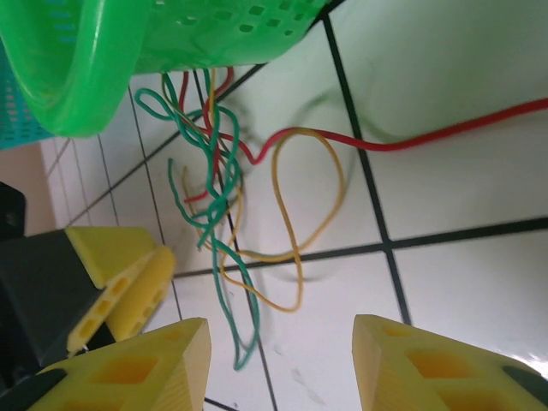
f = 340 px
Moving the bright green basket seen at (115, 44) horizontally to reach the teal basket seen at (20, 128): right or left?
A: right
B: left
B
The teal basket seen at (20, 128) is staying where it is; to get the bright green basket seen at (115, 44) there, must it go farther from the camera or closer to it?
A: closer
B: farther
B
